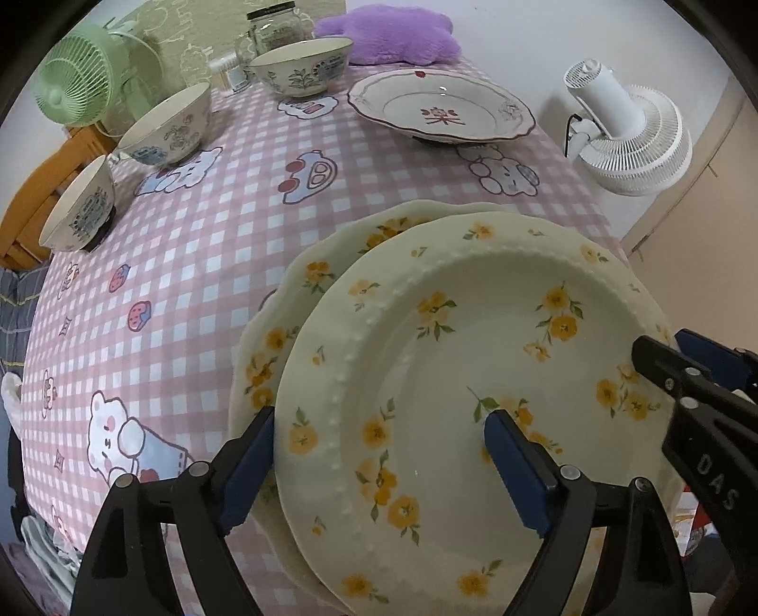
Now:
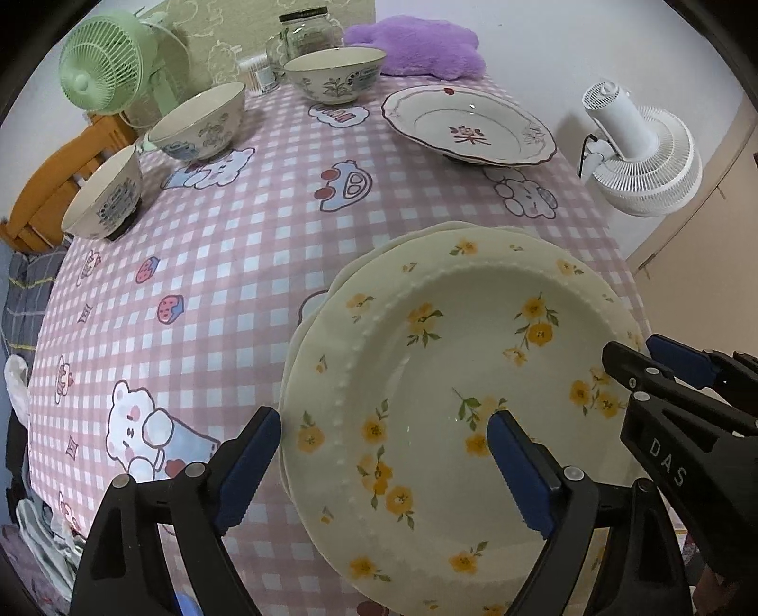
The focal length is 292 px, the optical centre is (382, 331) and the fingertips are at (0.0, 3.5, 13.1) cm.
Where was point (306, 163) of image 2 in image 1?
[271, 157]
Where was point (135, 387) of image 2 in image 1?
[110, 397]
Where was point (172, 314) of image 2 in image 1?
[140, 321]
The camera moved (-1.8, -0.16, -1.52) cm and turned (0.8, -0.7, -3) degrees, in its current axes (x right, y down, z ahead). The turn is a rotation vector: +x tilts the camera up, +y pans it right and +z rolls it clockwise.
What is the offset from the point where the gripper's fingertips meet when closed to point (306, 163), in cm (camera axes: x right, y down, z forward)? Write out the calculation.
Same point in image 1: (271, 157)
Lens distortion: too large to triangulate
Estimated depth ≈ 23.6 cm
Right of the camera ≈ -7.1 cm
Down from the camera ≈ -15.8 cm
Offset = (right, down, depth) - fingertips = (-7.1, -15.8, 23.6) - (0.0, 3.5, 13.1) = (-7.1, -19.3, 10.5) cm
Would closing now pinch that exact spot? no
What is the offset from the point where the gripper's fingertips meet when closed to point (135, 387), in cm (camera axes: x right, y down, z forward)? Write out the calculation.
Same point in image 1: (110, 397)
Lens distortion: too large to triangulate
Estimated depth ≈ 16.1 cm
Right of the camera ≈ -18.9 cm
Down from the camera ≈ 4.3 cm
Offset = (right, down, depth) - fingertips = (-18.9, 4.3, 16.1) - (0.0, 3.5, 13.1) = (-18.9, 0.8, 3.0) cm
Would closing now pinch that exact spot? no
